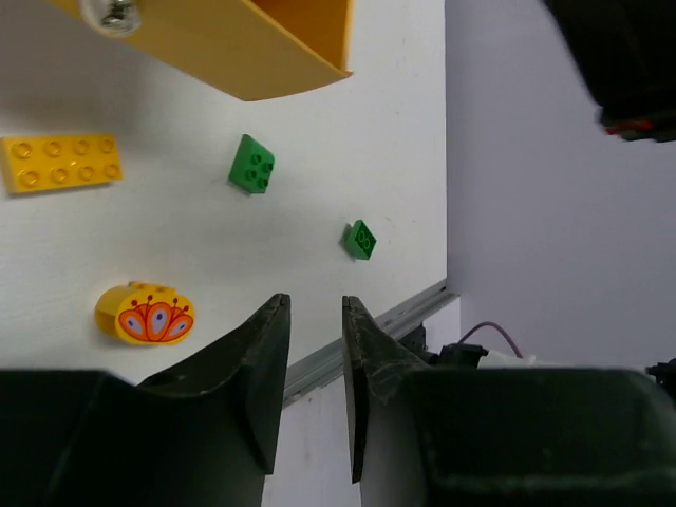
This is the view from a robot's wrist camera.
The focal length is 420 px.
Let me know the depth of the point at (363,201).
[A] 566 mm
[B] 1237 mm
A
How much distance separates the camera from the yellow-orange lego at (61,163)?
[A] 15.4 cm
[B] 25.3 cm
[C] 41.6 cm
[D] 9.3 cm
B
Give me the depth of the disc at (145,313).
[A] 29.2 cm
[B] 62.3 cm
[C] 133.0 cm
A
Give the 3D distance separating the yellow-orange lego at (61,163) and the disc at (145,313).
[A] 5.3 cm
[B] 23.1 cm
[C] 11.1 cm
C
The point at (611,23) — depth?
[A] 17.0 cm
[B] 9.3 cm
A
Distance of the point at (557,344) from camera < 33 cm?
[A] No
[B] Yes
A
